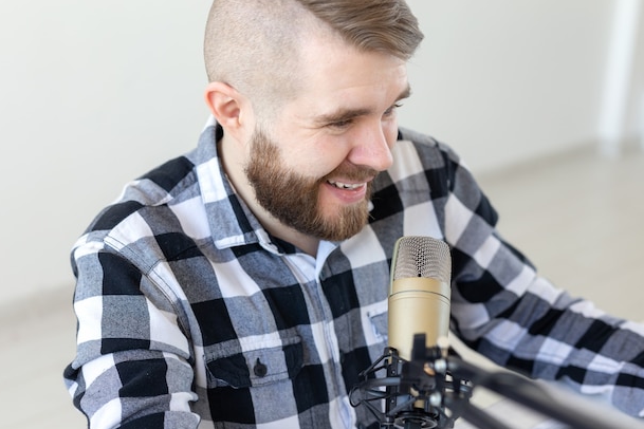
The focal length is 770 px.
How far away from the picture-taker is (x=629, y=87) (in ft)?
13.7

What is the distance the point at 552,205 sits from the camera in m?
3.61

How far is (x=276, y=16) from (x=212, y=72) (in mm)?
170

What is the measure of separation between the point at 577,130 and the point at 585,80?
0.90 ft

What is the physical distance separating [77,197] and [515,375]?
2.32 m

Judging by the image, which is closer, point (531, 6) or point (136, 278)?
point (136, 278)

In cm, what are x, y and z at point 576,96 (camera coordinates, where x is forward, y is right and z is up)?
(410, 136, 63)

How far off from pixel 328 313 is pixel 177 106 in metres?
1.71

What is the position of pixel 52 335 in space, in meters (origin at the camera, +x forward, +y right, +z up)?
(2.57, -0.90, -0.40)

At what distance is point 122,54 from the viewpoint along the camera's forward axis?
2.54 m

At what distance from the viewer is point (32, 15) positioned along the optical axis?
234 cm

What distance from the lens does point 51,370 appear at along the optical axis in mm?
2393

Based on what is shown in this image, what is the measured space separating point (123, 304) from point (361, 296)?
1.32 feet

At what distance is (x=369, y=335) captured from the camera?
1.24m

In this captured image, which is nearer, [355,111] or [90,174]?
[355,111]

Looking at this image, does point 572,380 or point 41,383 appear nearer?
point 572,380

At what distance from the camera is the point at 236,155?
121cm

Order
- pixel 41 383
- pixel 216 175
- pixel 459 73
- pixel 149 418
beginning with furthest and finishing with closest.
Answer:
pixel 459 73 > pixel 41 383 > pixel 216 175 > pixel 149 418

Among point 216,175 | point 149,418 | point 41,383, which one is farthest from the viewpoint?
point 41,383

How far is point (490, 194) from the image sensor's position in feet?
12.2

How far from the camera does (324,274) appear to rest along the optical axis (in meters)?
1.20

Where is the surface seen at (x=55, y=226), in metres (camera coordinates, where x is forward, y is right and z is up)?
(2.61, -0.90, -0.04)

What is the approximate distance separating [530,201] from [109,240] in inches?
114
